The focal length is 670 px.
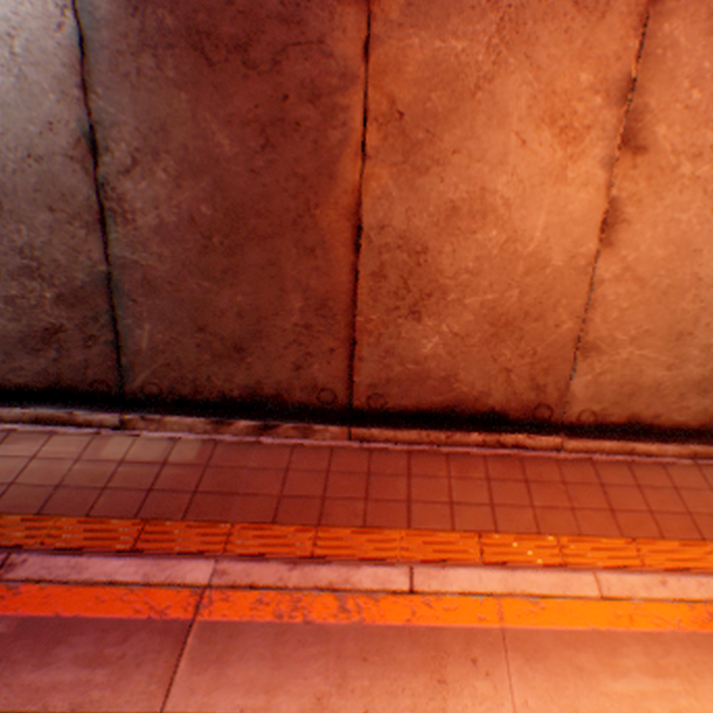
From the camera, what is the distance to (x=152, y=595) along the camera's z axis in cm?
472

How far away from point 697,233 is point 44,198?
5.24 metres

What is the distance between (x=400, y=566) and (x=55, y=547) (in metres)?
2.42

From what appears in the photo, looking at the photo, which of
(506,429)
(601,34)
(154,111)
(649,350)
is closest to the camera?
(601,34)

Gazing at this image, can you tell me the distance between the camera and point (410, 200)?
5300 millimetres

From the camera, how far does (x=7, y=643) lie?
442cm

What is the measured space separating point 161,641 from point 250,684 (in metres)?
0.66

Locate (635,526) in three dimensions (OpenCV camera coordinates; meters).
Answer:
(2.31, 1.40, 5.26)

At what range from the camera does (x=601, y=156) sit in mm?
4981

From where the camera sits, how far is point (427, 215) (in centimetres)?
534

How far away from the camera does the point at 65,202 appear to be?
18.2ft

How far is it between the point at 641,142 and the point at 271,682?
4.59m

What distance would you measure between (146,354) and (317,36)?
120 inches

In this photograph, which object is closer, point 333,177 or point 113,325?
point 333,177

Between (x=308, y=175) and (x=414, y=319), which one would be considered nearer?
(x=308, y=175)

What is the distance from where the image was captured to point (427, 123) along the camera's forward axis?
5011mm

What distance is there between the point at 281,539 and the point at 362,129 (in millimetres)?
3145

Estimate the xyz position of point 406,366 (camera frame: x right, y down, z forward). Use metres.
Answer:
(0.48, 0.08, 5.99)

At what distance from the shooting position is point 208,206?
17.9 feet

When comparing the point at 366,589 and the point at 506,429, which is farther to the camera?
the point at 506,429

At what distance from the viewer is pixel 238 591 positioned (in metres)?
4.74

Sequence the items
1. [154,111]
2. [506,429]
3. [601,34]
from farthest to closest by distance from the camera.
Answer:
[506,429], [154,111], [601,34]

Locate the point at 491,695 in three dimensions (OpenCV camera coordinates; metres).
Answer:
(0.84, 2.04, 4.01)
